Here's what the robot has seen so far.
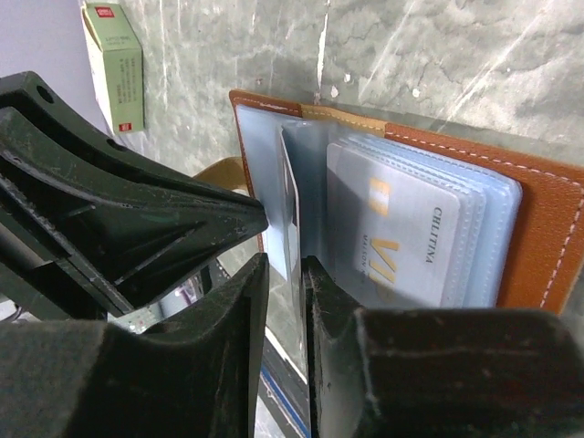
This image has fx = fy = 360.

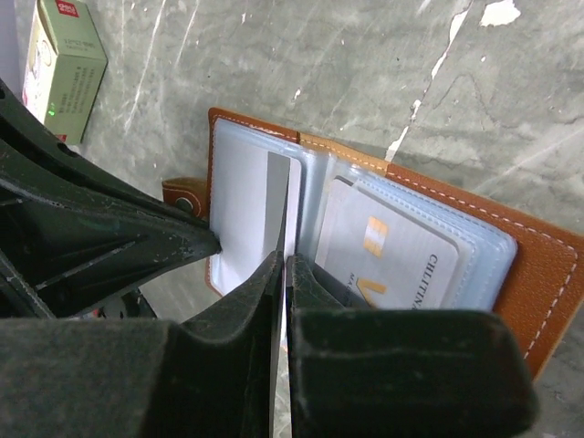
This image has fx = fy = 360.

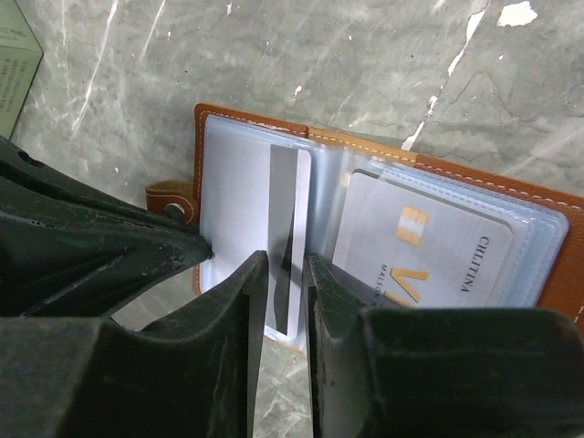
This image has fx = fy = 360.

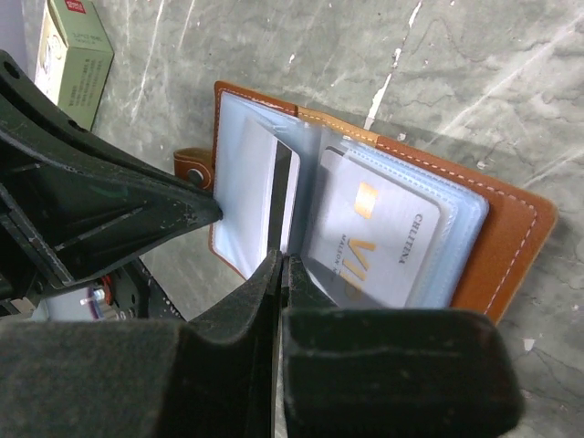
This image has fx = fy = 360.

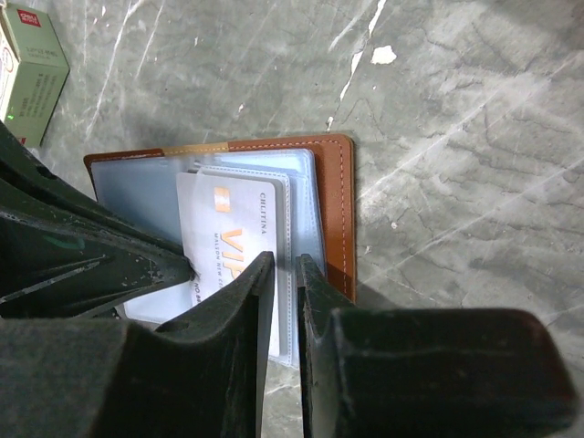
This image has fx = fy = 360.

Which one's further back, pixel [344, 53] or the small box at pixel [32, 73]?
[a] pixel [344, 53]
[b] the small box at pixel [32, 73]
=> [b]
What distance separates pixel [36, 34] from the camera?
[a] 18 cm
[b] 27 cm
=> [b]
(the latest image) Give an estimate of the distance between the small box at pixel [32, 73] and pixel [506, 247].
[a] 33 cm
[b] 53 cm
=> [a]
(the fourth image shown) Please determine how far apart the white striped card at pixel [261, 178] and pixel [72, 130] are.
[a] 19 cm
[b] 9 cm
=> [b]
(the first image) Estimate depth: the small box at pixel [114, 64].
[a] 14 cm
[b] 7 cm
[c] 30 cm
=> [c]
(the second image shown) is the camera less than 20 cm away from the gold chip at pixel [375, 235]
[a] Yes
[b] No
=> [a]
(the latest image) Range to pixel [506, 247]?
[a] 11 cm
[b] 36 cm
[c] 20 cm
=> [a]
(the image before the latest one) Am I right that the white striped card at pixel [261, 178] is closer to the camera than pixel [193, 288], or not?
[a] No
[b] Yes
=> [b]
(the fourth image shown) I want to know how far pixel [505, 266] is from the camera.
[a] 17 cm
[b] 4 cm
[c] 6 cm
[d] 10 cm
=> [d]
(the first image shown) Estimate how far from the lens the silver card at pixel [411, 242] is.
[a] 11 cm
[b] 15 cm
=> [a]
